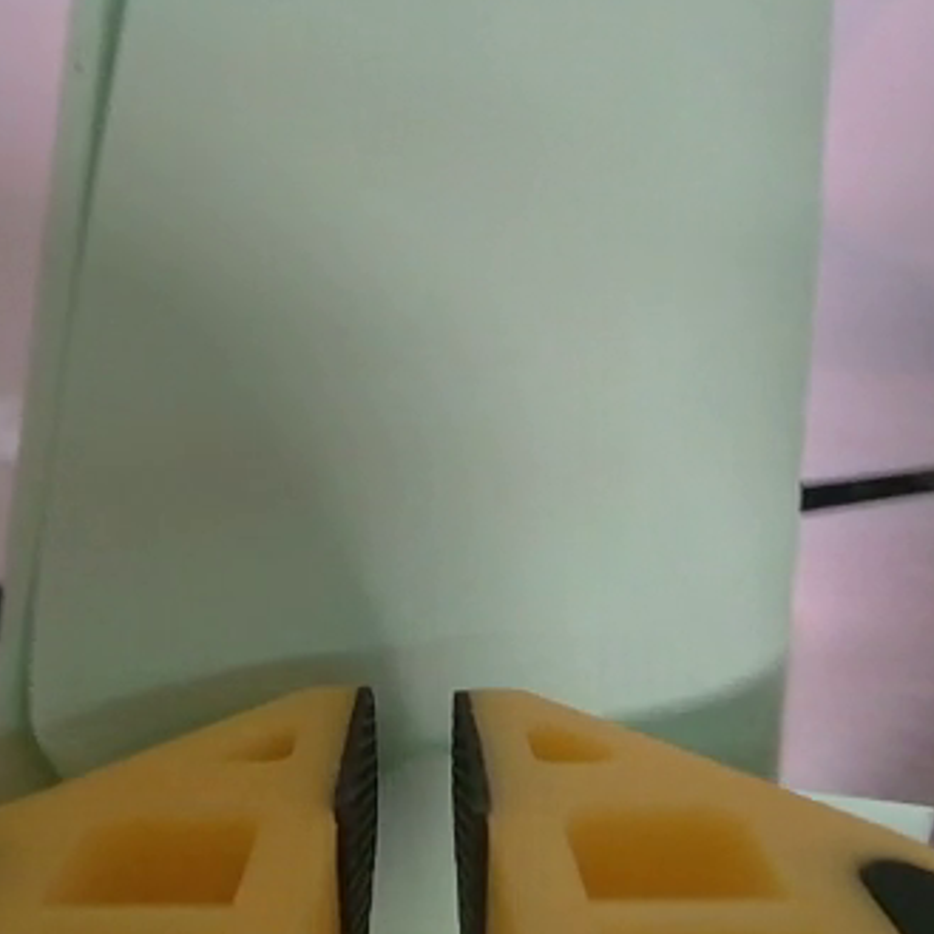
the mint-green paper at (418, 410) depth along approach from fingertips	2.2 cm
